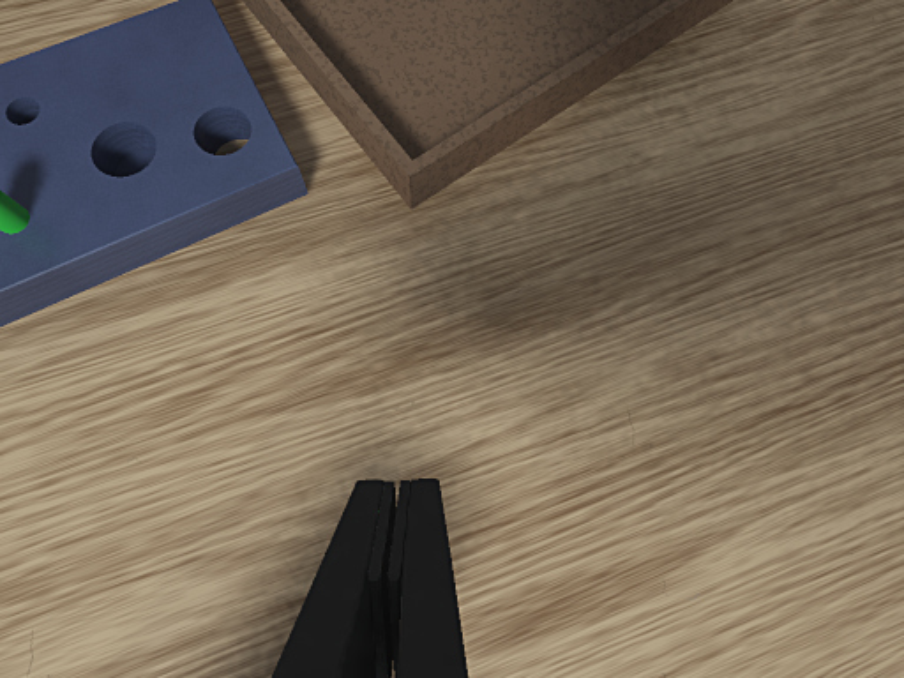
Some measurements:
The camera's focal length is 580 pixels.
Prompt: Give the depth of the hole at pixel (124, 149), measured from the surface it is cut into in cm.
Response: around 1.5 cm

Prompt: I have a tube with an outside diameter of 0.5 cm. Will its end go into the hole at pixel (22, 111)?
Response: yes

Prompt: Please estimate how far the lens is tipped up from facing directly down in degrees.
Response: around 16°

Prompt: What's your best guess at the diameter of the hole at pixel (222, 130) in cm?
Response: around 1.9 cm

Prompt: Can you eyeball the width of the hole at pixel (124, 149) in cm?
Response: around 2.1 cm

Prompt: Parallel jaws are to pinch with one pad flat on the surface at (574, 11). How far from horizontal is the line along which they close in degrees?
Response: around 90°

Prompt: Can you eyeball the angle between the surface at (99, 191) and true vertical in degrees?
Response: around 90°

